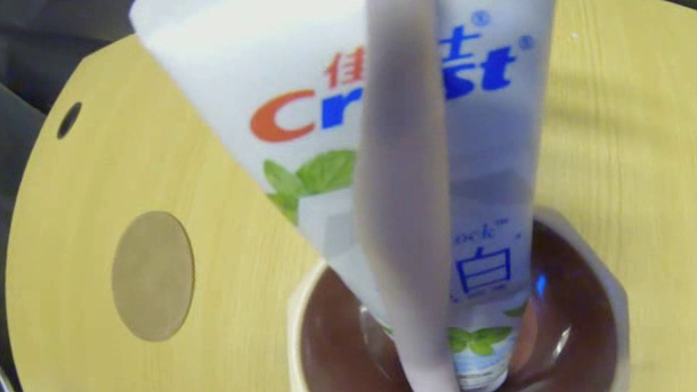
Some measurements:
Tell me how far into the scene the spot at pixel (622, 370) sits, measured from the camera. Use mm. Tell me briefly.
Roughly 52 mm.
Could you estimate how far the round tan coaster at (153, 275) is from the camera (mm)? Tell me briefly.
Looks like 225 mm.
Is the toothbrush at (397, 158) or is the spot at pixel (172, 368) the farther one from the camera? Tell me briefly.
That would be the spot at pixel (172, 368).
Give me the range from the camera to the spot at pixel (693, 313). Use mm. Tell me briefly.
114 mm.
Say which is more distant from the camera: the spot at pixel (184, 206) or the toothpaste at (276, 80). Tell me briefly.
Looks like the spot at pixel (184, 206).
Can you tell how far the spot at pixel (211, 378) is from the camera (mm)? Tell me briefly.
Looks like 186 mm.
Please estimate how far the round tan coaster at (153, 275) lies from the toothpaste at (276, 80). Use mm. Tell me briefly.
That's roughly 237 mm.
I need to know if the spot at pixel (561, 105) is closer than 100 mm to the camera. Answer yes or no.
No
